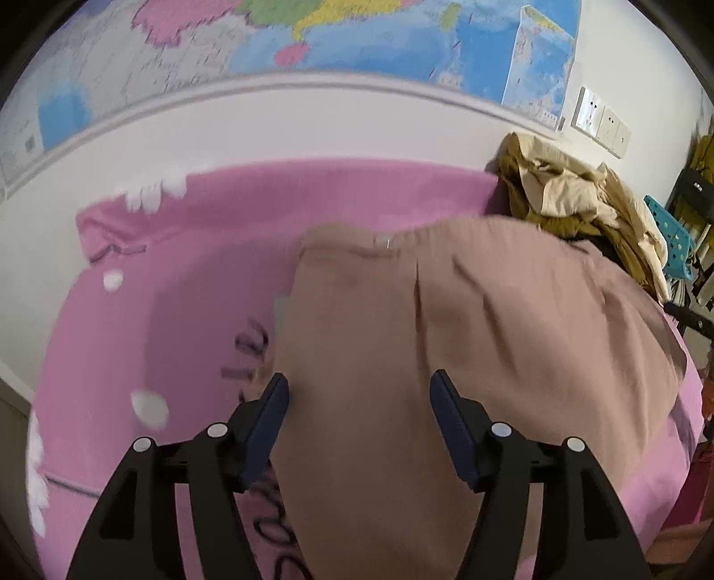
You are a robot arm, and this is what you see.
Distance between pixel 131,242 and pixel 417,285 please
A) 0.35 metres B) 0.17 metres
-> A
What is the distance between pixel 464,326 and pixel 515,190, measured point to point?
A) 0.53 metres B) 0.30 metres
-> B
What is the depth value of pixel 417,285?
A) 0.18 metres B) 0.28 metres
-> A
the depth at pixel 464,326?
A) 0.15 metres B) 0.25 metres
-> A
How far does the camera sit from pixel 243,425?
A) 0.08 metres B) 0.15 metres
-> A
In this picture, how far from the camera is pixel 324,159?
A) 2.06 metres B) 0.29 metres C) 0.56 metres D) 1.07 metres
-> B
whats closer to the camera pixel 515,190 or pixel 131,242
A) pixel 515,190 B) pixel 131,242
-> B
